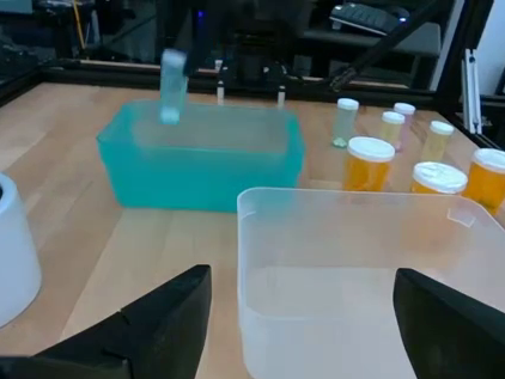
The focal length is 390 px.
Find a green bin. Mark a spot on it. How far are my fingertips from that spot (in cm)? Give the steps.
Where the fingertips would meet: pixel (305, 286), depth: about 11.0 cm
Green bin: pixel (200, 162), depth: about 35.0 cm
Forward = object depth - fingertip depth = 35.0 - 11.0 = 24.0 cm
Right of the fingertips: about -7.2 cm
Down from the fingertips: about -7.1 cm
Distance = sqrt(forward^2 + right^2 + down^2) = sqrt(24.0^2 + (-7.2)^2 + (-7.1)^2) = 26.0 cm
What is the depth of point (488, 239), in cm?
28.4
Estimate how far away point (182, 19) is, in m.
0.331
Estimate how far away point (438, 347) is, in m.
0.081
